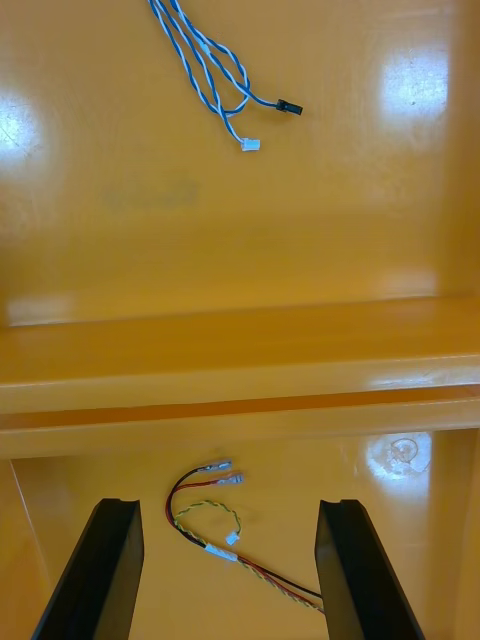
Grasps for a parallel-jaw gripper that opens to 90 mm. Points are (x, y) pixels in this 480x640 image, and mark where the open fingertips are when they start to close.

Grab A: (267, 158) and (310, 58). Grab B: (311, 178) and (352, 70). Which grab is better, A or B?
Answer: A

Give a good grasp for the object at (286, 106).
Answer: [[266, 133], [284, 76]]

